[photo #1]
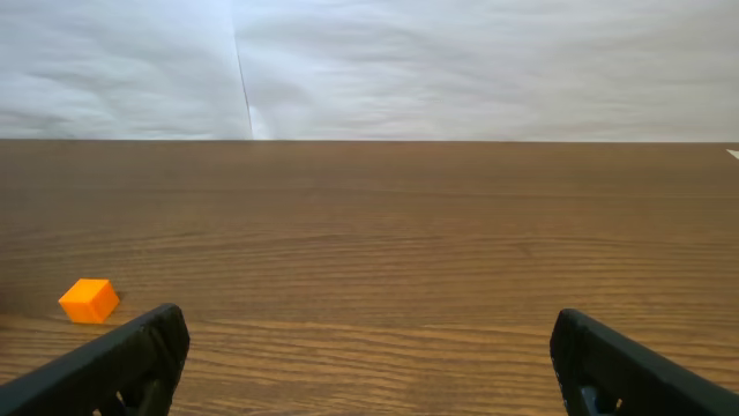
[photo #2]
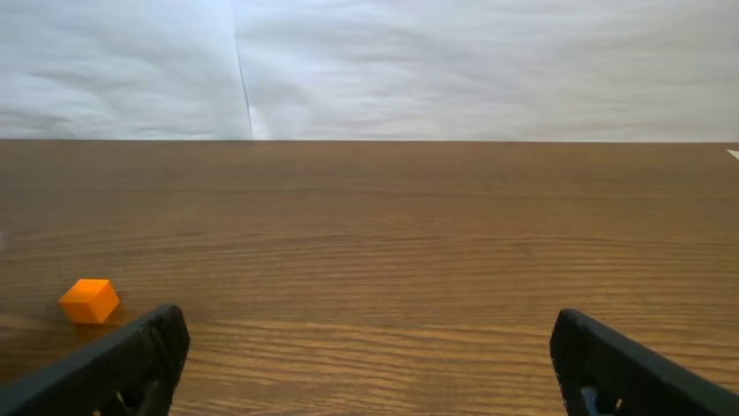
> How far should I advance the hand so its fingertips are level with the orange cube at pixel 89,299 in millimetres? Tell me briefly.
159 mm.
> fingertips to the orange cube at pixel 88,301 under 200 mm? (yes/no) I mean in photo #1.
no
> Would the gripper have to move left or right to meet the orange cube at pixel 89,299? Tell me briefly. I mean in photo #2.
The orange cube at pixel 89,299? left.
